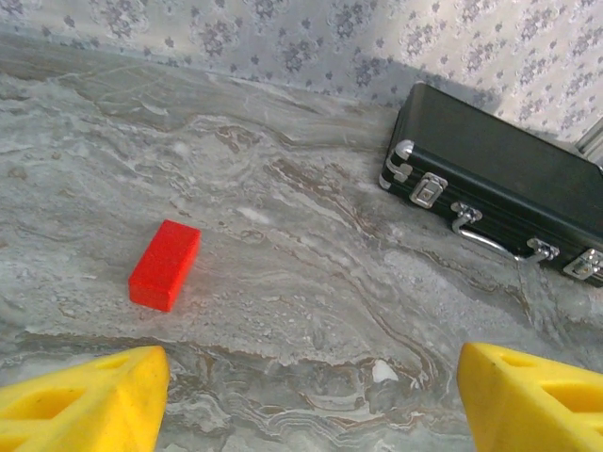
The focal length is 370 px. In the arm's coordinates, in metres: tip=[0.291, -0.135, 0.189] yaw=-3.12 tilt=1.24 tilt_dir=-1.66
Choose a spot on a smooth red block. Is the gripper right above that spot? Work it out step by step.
Smooth red block: pixel (155, 282)
Going straight down, the gripper lands: below the image
Gap right in the image ≈ -0.064 m
Gap up in the image ≈ 0.105 m
Image right, in the arm's axes = (cos(yaw), sin(yaw)) = (cos(-3.12), sin(-3.12)) = (-1.000, -0.022)
Image up, in the arm's axes = (-sin(yaw), cos(yaw)) = (0.022, -1.000)
Move = gap right × image right + gap up × image up = -0.064 × (-1.000, -0.022) + 0.105 × (0.022, -1.000) = (0.066, -0.104) m
Goal = tip + move = (0.291, -0.135) + (0.066, -0.104) = (0.357, -0.239) m
Distance to move = √(0.066² + (-0.104)²) = 0.123 m
Lined up (within 0.02 m)? 0.123 ≥ 0.02, so no
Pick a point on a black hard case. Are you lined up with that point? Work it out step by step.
Black hard case: pixel (532, 188)
Going straight down, the gripper lands: below the image
Gap right in the image ≈ 0.292 m
Gap up in the image ≈ 0.281 m
Image right, in the arm's axes = (cos(yaw), sin(yaw)) = (cos(-3.12), sin(-3.12)) = (-1.000, -0.022)
Image up, in the arm's axes = (-sin(yaw), cos(yaw)) = (0.022, -1.000)
Move = gap right × image right + gap up × image up = 0.292 × (-1.000, -0.022) + 0.281 × (0.022, -1.000) = (-0.286, -0.287) m
Goal = tip + move = (0.291, -0.135) + (-0.286, -0.287) = (0.005, -0.422) m
Distance to move = √((-0.286)² + (-0.287)²) = 0.405 m
Lined up (within 0.02 m)? 0.405 ≥ 0.02, so no
